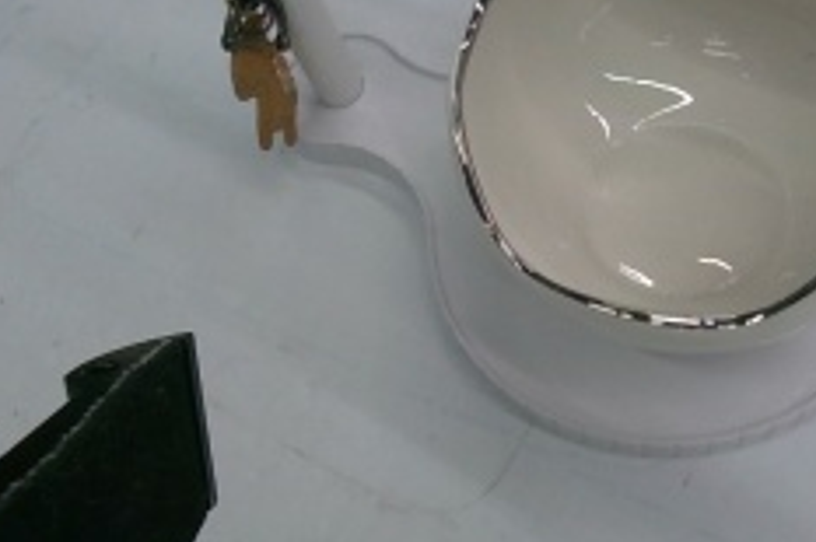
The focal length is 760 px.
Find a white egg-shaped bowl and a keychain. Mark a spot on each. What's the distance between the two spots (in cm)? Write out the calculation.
White egg-shaped bowl: pixel (712, 82), depth ≈ 25.5 cm
Keychain: pixel (257, 43), depth ≈ 26.4 cm
Difference in the image plane ≈ 15.7 cm
Depth difference = 26.4 - 25.5 = 0.9 cm
Straight-line distance = √(difference in the image plane² + depth difference²) = √(15.7² + 0.9²) = 15.7 cm
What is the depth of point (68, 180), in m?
0.343
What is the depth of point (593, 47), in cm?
24.5
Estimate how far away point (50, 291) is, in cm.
32.1
